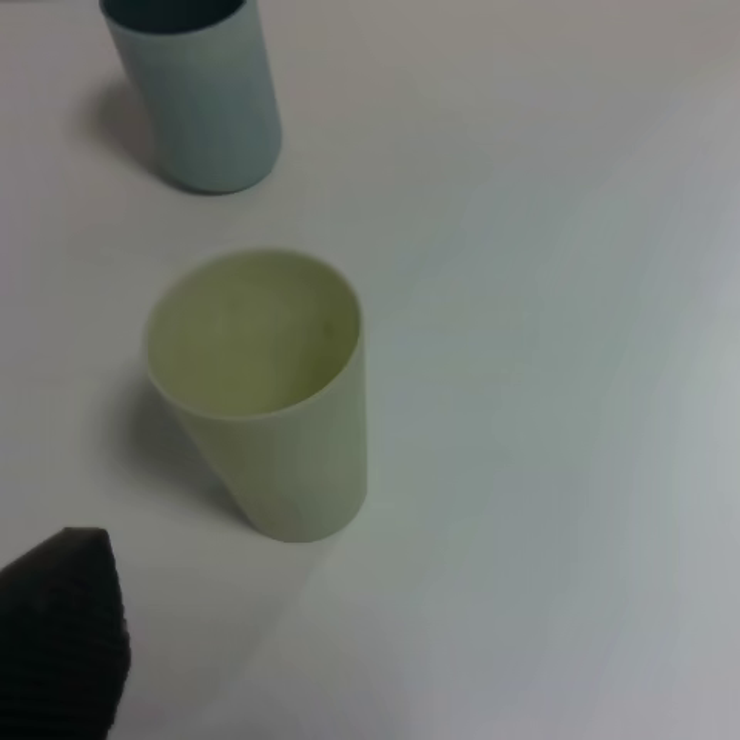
[request] From the pale yellow-green plastic cup seen at 255,338, is the gripper toward the right or left edge of the image?
[reply] right
[request] In this wrist photo, which way must the teal cup seen at 193,54 be shifted sideways to sit at the horizontal centre?
[reply] right
[request] Ignoring left and right, is the teal cup seen at 193,54 up or down from the pale yellow-green plastic cup seen at 255,338 in the picture?
[reply] up
[request] In the direction the gripper is pointing, would moving 10 cm leave the fingertips short of the pale yellow-green plastic cup seen at 255,338?
[reply] yes
